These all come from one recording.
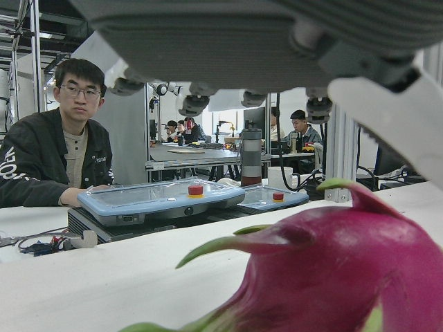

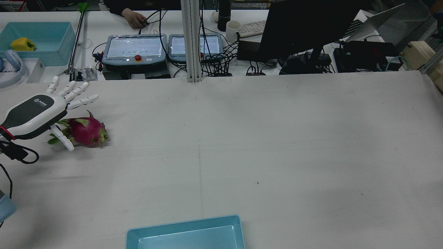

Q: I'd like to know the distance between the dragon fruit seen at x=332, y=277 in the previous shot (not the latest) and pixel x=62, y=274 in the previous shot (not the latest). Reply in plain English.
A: 276 millimetres or so.
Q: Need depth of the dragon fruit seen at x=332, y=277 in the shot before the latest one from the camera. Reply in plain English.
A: Depth: 146 millimetres.
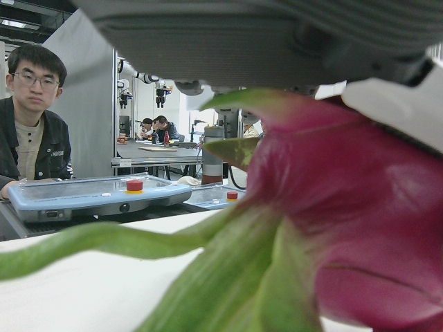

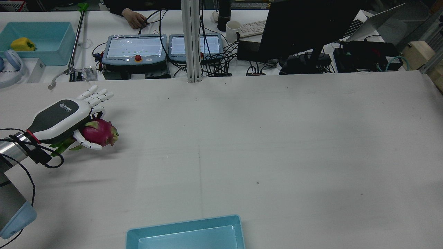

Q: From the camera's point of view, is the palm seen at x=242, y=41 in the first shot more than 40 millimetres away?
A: Yes.
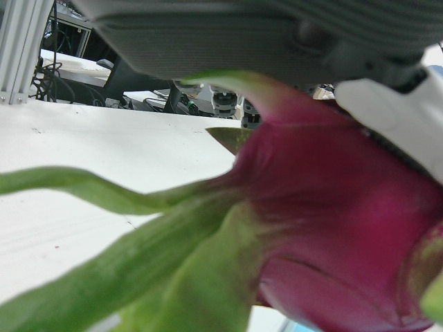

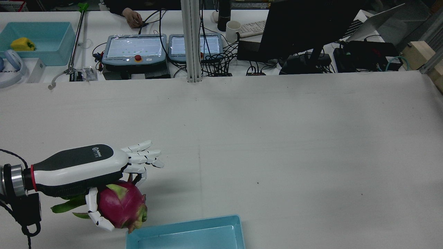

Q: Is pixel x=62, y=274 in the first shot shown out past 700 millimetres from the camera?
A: No.
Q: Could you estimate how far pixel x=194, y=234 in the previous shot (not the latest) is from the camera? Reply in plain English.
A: 101 millimetres or so.
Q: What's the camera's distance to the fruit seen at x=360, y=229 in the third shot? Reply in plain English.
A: Roughly 94 millimetres from the viewpoint.
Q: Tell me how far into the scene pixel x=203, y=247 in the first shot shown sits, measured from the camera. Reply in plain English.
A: It's roughly 160 millimetres from the lens.
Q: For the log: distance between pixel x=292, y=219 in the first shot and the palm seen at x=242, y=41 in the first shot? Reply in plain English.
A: I get 116 millimetres.
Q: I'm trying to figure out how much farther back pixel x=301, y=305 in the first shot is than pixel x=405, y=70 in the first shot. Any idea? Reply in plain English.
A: Around 71 millimetres, I think.
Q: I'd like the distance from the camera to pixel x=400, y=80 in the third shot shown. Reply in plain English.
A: The depth is 79 millimetres.
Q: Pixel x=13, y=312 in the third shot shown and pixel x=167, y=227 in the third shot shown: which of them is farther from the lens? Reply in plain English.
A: I'd go with pixel x=167, y=227 in the third shot shown.
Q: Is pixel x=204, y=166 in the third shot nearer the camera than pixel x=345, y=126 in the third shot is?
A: No.
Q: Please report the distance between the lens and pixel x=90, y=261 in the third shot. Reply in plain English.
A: 312 millimetres from the camera.
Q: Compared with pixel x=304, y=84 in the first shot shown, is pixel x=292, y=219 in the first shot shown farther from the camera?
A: Yes.
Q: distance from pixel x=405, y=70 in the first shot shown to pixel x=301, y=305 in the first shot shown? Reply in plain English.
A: Best guess: 114 millimetres.
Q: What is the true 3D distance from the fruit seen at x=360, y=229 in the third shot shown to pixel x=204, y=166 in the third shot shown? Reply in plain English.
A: Roughly 1045 millimetres.
